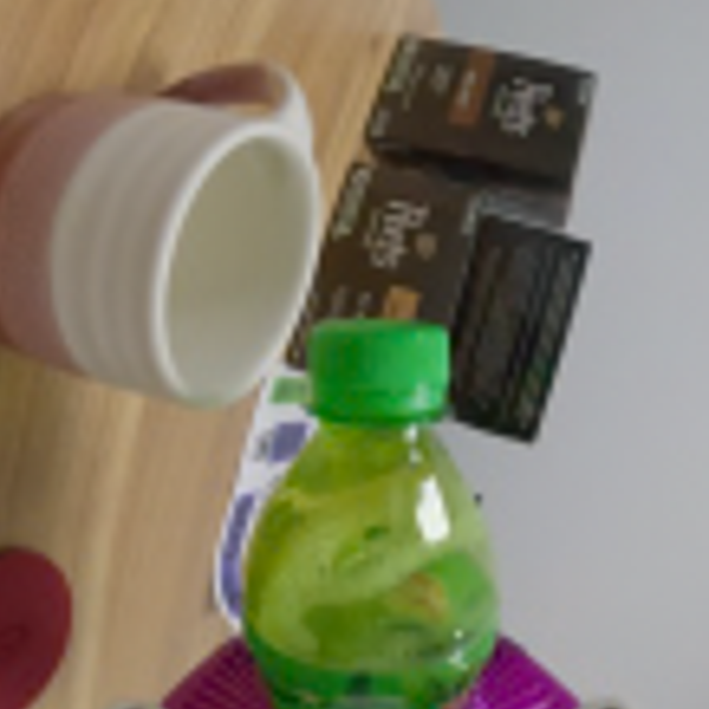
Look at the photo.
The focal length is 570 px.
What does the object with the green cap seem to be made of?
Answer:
clear plastic
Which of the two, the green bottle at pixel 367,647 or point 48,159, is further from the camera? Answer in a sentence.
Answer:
When the green bottle at pixel 367,647 and point 48,159 are compared by camera distance, the farther is point 48,159.
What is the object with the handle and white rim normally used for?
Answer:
drinking hot drinks
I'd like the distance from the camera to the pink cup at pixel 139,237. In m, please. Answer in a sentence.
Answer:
In this image, the depth of the pink cup at pixel 139,237 is roughly 0.104 meters.
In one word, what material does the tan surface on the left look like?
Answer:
wood
